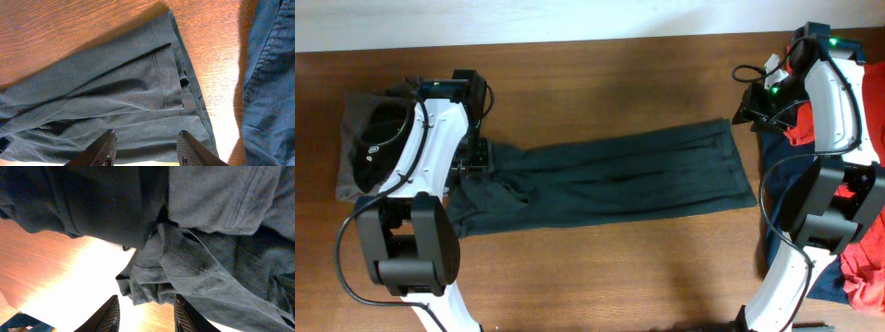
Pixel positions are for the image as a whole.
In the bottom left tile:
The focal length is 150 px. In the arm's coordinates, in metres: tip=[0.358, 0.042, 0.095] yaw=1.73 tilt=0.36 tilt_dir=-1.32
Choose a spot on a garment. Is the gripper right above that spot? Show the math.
Garment: pixel (194, 267)
Spot straight below the gripper: (168, 259)
Gap right in the image ≈ 0.024 m
Gap up in the image ≈ -0.006 m
Image right, in the arm's axes = (cos(yaw), sin(yaw)) = (cos(1.73), sin(1.73)) = (-0.159, 0.987)
Image up, in the arm's axes = (-sin(yaw), cos(yaw)) = (-0.987, -0.159)
Move = gap right × image right + gap up × image up = 0.024 × (-0.159, 0.987) + (-0.006) × (-0.987, -0.159) = (0.002, 0.025) m
New position = tip + move = (0.358, 0.042) + (0.002, 0.025) = (0.360, 0.067) m
Distance to move = √(0.002² + 0.025²) = 0.025 m
Lined up (within 0.02 m)? 0.025 ≥ 0.02, so no
